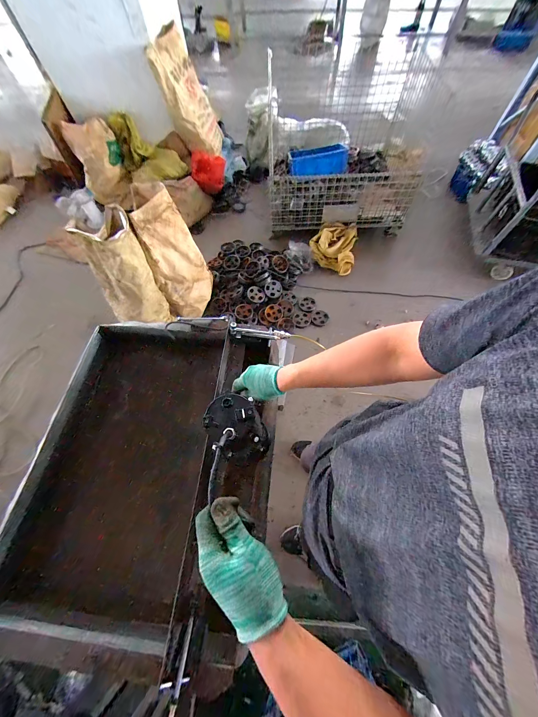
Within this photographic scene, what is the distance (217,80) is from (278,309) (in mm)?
1956

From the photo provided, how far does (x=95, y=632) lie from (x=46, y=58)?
259.3cm

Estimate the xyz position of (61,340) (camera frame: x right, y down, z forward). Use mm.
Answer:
(-1317, -117, 1627)

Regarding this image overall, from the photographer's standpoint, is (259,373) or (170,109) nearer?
(259,373)

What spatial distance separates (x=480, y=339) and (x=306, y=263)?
61.75 inches

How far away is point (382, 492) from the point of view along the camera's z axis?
0.293m

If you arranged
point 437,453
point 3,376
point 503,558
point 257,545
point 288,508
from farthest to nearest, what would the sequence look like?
point 3,376 > point 288,508 > point 257,545 > point 437,453 > point 503,558

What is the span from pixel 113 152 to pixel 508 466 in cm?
246.4

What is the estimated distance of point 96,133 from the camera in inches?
64.47

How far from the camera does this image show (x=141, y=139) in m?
1.693

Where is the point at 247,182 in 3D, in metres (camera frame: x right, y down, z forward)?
(-0.168, -1.384, 2.015)

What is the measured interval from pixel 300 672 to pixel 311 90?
2245 mm

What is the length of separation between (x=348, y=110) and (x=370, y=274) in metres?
1.058

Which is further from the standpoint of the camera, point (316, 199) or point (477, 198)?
point (477, 198)

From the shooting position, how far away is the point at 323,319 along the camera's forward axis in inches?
65.39

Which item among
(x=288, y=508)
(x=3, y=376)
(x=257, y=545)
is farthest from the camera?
(x=3, y=376)

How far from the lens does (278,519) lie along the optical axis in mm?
1243

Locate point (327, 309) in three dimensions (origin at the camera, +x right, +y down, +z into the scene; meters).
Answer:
(0.389, -0.329, 1.703)

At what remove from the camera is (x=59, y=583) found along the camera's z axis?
0.555 m

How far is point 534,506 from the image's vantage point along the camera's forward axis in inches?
6.14

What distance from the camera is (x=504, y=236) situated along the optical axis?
157.0 centimetres

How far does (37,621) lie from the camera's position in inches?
20.22

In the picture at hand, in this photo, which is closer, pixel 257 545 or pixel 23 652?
pixel 257 545
